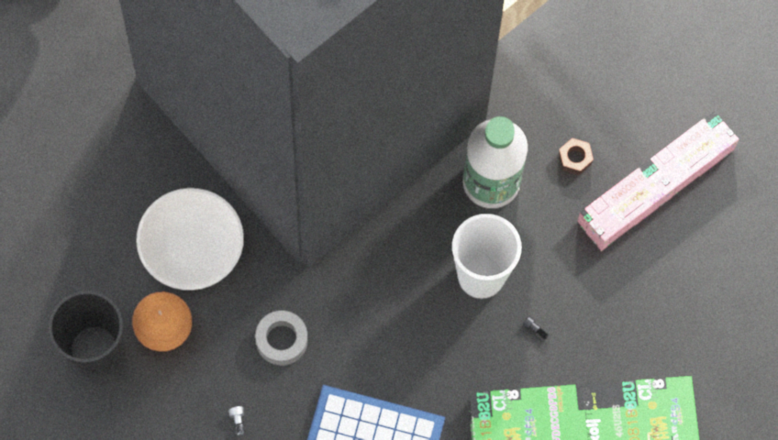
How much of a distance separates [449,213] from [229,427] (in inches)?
12.86

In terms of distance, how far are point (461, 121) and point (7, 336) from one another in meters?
0.523

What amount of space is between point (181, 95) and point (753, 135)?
62.0cm

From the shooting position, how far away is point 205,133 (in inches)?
100.49

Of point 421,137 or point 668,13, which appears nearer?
point 421,137

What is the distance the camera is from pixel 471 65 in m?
2.443

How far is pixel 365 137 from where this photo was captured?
237.5cm

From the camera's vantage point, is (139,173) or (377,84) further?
(139,173)

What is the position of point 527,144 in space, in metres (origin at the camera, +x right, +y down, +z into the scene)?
(0.148, -0.081, 2.659)

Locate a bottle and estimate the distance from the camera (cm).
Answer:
(494,162), 252.1 cm

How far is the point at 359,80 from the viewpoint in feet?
7.266

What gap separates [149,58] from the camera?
253.2cm

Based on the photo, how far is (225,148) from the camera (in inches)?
99.28

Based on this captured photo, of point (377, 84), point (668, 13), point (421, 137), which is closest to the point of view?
point (377, 84)

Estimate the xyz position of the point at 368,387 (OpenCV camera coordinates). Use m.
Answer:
(-0.021, 0.174, 2.574)

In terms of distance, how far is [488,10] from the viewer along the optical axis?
233.4cm

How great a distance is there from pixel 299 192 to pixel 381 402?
0.283 m

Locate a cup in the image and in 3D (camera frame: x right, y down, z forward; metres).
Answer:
(485, 254), at (0.102, 0.036, 2.611)

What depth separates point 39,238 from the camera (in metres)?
2.617
